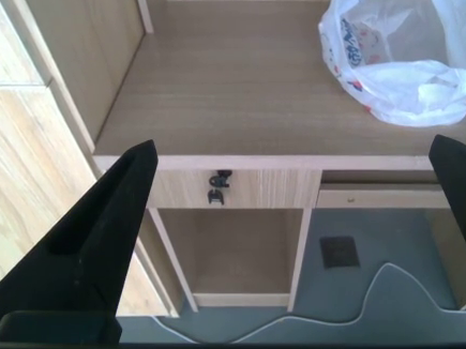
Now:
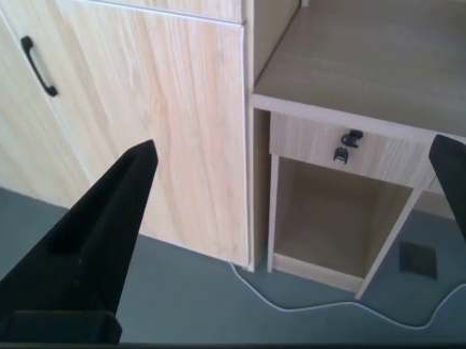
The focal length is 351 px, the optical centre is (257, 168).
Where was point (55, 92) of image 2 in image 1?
out of view
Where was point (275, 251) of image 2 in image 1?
[193, 291]
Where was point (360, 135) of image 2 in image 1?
[228, 173]
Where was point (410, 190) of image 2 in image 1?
[301, 209]
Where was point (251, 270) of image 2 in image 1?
[175, 316]
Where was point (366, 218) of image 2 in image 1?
[280, 228]
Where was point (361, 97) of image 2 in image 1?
[219, 132]
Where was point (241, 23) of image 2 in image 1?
[44, 83]
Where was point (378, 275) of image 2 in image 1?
[305, 280]
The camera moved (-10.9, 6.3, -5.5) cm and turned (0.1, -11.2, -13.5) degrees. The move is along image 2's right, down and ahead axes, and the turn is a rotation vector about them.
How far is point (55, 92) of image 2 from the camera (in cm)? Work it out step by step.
In image 1: out of view, so can't triangulate
Estimated depth ≈ 69.6 cm
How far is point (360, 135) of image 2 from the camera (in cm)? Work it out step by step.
In image 1: (228, 173)
Lens distortion: small
Corrected for the turn = (228, 173) rotated by (-0.1, 11.2, 13.5) degrees = (296, 175)
Parallax in x = 296 − 360 = -64 px
Pixels from centre = 296 − 257 = 39 px
Depth = (focal length × move right − pixels from centre × move ahead) ÷ parallax = (351 × (-10.9) − 39 × (-5.5)) ÷ (-64) = (-3825.9 − (-214.5)) ÷ (-64) = -3611.4 ÷ (-64) = 56.4 cm
